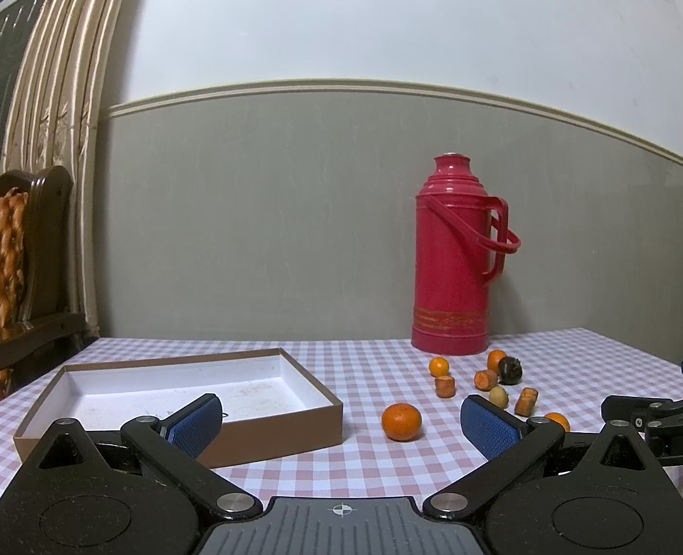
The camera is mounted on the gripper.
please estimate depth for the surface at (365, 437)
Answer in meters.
Approx. 0.352m.
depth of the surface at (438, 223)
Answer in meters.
Approx. 0.618m.
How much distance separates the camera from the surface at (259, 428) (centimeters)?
Approx. 29.8cm.
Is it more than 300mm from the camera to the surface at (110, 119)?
Yes.
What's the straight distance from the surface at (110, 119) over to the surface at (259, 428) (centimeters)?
Approx. 83.2cm.
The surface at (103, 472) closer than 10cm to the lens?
Yes.
